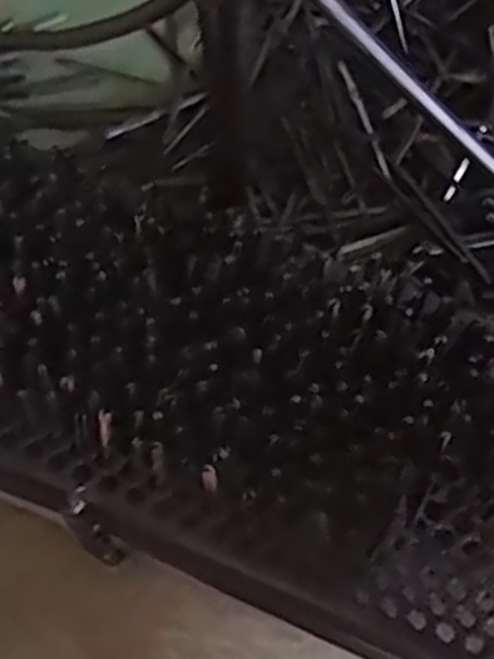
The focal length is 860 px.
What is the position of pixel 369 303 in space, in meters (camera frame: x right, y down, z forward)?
(0.047, -0.010, 0.330)

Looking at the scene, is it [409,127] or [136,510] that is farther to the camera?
[409,127]

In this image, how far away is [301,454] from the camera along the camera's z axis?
0.311 meters

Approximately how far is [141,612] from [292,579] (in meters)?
0.095

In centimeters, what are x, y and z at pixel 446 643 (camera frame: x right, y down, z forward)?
(7.9, 12.4, 33.8)

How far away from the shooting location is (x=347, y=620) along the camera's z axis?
343 millimetres

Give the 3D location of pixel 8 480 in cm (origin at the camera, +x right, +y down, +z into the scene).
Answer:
(-9.7, 6.2, 35.0)

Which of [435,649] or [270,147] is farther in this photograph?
[270,147]

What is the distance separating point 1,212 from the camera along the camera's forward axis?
0.357 m

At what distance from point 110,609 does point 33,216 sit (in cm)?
18.4

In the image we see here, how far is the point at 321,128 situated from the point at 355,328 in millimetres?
191

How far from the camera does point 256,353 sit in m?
0.327

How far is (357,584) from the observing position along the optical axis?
1.114ft

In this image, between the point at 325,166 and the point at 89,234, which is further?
the point at 325,166

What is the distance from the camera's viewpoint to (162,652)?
39.2 centimetres

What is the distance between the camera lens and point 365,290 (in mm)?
336

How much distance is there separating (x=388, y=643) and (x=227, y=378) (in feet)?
0.413

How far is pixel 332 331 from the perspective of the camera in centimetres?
33.0

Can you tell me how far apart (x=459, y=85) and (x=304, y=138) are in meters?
0.093

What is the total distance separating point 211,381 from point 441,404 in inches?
3.39

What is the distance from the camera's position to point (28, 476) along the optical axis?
13.58 inches
